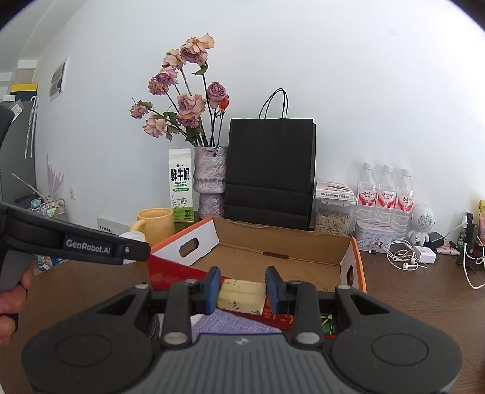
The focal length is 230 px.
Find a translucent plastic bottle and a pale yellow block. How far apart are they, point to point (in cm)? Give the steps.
Translucent plastic bottle: pixel (401, 216), depth: about 53.6 cm
Pale yellow block: pixel (238, 296), depth: about 13.1 cm
Gap across the image: about 46.5 cm
Depth gap = 53.6 - 13.1 = 40.5 cm
Total distance = sqrt(gap across the image^2 + depth gap^2) = sqrt(46.5^2 + 40.5^2) = 61.7 cm
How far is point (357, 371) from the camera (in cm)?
3.9
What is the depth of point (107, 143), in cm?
101.9
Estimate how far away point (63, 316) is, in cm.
24.4
